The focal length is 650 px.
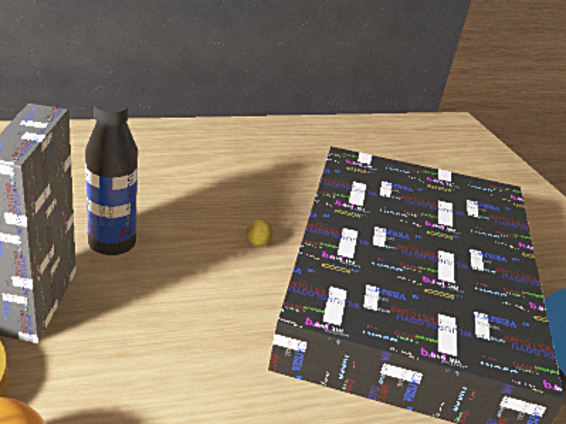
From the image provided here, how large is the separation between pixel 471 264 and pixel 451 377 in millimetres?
139

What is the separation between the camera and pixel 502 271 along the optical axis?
0.606 metres

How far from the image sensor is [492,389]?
498 millimetres

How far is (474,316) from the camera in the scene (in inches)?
21.59

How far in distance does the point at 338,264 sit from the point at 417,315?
81mm

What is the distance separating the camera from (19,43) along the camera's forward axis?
84.7 cm

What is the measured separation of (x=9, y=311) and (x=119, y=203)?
143mm

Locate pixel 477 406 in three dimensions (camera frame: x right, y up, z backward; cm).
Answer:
(14.6, -14.7, -51.0)

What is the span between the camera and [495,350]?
519mm

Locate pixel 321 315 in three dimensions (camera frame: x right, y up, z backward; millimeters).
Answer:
(30, -82, -521)

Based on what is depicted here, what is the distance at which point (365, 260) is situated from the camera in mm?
589

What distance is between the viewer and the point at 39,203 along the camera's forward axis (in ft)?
1.544

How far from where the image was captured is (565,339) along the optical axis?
0.615 metres

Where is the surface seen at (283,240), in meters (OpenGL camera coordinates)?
(0.000, -0.030, -0.688)

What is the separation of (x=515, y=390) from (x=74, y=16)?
698mm

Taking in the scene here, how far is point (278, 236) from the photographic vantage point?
693 mm
